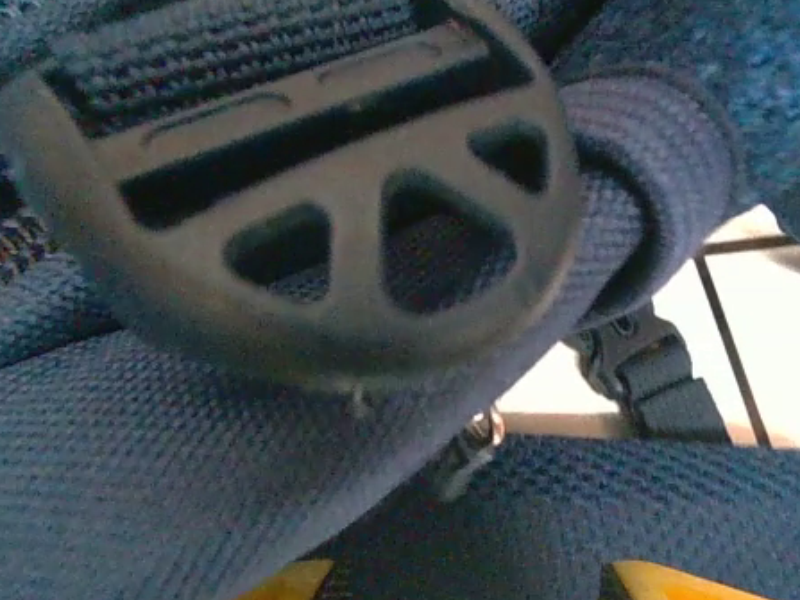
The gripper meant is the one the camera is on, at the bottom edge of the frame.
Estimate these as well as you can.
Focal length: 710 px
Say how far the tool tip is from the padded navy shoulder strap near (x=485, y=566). about 32 millimeters
